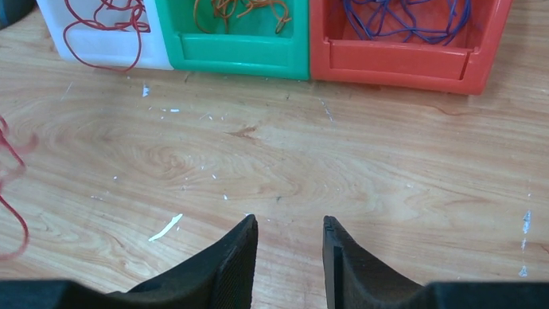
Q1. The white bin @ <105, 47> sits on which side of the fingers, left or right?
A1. Left, judging by the image.

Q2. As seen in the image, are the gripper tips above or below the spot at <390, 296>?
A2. The gripper tips appear above the spot at <390, 296> in the image.

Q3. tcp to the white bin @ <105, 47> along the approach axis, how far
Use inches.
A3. Around 7.8 inches forward.

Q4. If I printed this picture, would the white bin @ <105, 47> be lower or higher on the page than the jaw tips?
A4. The white bin @ <105, 47> is higher in the picture.

